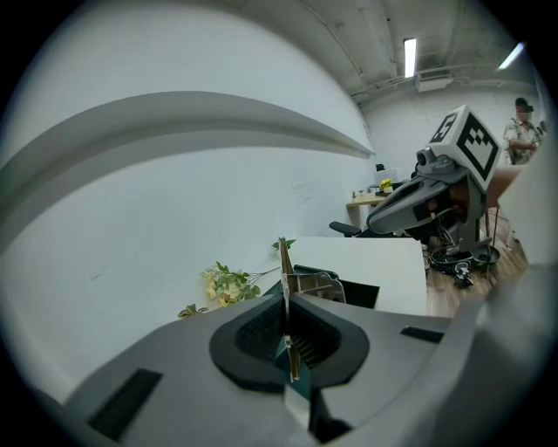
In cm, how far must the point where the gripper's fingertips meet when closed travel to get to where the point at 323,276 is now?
3.5

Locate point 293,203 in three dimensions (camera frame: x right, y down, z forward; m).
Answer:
(0.072, -0.127, 0.774)

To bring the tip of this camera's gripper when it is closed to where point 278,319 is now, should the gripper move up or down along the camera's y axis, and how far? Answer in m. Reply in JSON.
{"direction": "down", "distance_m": 0.022}

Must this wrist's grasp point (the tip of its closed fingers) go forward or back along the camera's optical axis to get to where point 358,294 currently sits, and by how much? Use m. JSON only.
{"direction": "forward", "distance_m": 0.149}

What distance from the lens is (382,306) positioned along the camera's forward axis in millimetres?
227

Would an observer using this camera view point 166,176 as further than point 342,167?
No

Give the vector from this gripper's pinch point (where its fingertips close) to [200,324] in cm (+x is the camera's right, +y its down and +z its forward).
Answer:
(-5.1, 0.0, -5.6)

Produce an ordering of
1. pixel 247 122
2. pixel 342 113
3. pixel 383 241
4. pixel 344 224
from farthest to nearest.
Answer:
pixel 342 113 > pixel 344 224 > pixel 247 122 > pixel 383 241

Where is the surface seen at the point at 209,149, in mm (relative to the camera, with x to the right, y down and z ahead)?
(-293, -309, 456)

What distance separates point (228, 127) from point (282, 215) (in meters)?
0.52

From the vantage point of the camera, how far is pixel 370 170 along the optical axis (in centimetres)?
279.1

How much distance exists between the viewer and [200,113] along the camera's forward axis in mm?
380

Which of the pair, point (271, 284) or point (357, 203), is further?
point (357, 203)

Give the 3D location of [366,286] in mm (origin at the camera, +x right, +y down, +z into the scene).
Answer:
(186, 134, 242)

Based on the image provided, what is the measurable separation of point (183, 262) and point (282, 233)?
475 millimetres

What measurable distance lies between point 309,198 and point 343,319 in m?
0.87

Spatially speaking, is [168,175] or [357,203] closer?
[168,175]

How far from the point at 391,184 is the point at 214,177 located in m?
1.59

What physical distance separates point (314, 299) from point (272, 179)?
2.158 ft

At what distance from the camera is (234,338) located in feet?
0.15

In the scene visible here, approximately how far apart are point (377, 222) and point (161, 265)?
1.858 ft

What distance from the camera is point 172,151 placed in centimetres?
35.9

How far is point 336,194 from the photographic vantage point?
3.959 ft

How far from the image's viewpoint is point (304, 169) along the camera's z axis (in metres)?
0.87

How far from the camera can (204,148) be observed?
440 millimetres

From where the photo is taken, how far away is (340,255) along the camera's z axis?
18.96 inches

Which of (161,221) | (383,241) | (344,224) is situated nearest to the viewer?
(161,221)
